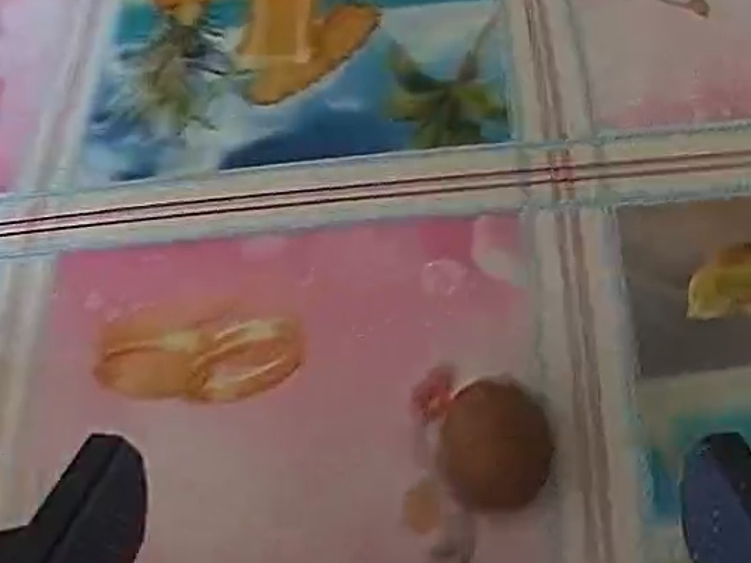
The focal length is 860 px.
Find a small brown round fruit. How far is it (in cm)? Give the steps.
Location: (492, 451)
Opposite edges: (437, 445), (552, 445)
Span in the image = 552 - 437 = 115 px
Physical span ≈ 2.2 cm
Depth = focal length * physical span / span in the image = 860 * 2.2 / 115 = 16.5 cm
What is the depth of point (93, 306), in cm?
20.9
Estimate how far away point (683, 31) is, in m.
0.231
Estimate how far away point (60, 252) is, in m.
0.219
